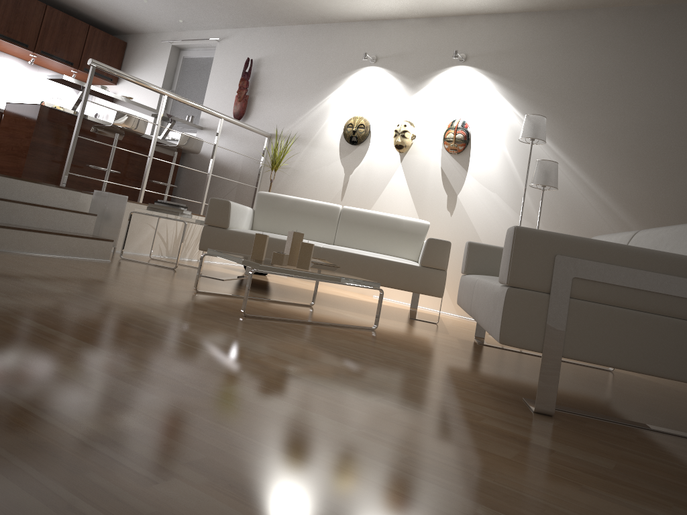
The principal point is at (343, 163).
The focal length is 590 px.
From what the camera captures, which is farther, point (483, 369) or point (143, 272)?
point (143, 272)

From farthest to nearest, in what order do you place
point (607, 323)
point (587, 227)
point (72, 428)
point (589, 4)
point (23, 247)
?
1. point (589, 4)
2. point (587, 227)
3. point (23, 247)
4. point (607, 323)
5. point (72, 428)

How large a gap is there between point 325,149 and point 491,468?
5.04 metres

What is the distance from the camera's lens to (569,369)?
303cm

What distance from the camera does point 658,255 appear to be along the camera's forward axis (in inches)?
74.5

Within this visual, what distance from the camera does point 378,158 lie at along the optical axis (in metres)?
5.83

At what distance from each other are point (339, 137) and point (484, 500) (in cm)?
515

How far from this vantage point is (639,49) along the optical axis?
4.79 m

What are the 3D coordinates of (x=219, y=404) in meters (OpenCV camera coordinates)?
(-0.28, 0.55, 1.33)

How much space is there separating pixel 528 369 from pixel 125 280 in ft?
7.02

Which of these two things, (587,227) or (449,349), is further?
(587,227)

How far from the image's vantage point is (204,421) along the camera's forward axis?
1.20 m

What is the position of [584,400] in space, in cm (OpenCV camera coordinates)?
(92, 90, 224)

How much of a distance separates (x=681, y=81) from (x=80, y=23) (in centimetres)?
699

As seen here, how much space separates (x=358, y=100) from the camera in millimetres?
6108

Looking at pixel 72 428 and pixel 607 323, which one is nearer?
pixel 72 428

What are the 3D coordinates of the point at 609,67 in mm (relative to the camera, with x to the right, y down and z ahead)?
(2207, -798, 4874)

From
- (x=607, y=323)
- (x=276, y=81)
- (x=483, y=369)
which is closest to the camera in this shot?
(x=607, y=323)

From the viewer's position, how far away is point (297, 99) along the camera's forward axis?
6535mm

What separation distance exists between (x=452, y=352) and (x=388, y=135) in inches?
126

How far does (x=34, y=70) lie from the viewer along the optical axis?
793cm

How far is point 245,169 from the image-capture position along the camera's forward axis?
22.0 feet

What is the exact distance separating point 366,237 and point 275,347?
8.59 ft
